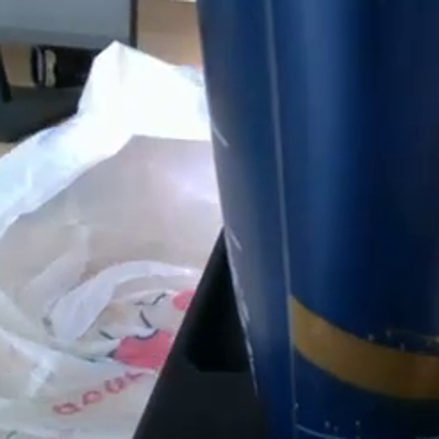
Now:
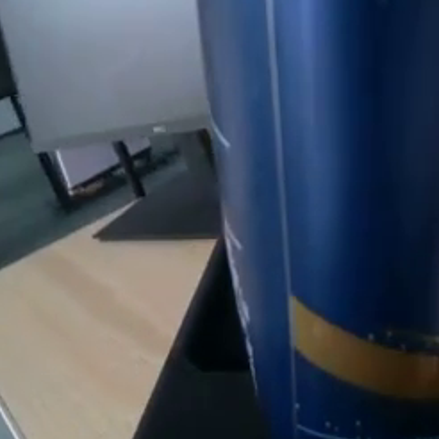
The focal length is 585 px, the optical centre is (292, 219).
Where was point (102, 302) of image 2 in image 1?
out of view
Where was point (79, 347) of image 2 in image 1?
out of view
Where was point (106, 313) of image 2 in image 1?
out of view
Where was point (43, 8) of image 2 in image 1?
out of view
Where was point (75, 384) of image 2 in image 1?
out of view
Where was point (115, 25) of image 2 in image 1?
out of view
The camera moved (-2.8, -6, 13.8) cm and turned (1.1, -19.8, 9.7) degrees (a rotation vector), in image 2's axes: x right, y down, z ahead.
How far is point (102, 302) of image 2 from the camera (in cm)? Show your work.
Match in image 1: out of view, so can't triangulate
Depth ≈ 58.0 cm
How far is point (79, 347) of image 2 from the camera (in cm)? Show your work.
Match in image 1: out of view, so can't triangulate
Depth ≈ 51.8 cm
